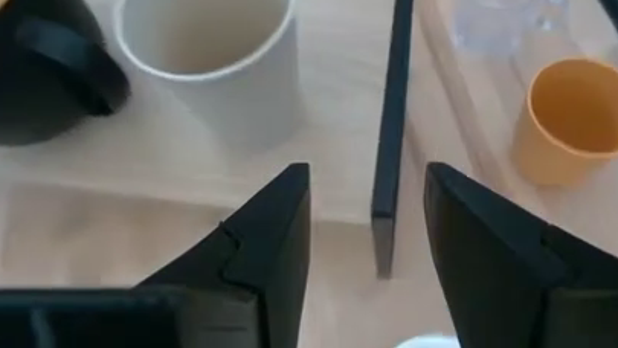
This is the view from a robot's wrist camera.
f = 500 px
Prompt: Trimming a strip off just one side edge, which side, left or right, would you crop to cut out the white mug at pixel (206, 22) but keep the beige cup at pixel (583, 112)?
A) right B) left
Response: B

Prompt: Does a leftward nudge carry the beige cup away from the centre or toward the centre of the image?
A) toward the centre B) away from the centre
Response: A

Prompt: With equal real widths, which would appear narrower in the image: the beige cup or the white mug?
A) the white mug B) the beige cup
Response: B

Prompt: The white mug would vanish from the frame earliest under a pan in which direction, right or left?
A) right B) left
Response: A

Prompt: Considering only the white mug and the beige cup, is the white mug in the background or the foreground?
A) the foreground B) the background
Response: A

